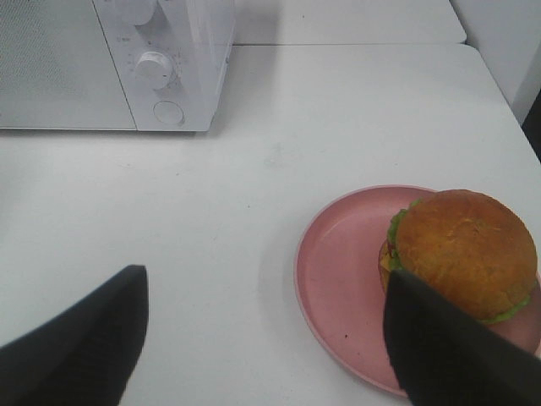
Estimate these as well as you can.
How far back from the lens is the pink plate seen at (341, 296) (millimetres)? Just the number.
383
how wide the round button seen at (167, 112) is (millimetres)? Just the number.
34
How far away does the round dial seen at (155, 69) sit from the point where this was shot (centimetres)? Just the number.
44.4
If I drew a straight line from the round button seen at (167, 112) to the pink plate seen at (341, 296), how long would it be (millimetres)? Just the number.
289
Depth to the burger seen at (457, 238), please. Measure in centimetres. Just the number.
31.2
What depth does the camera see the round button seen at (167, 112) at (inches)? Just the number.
19.8
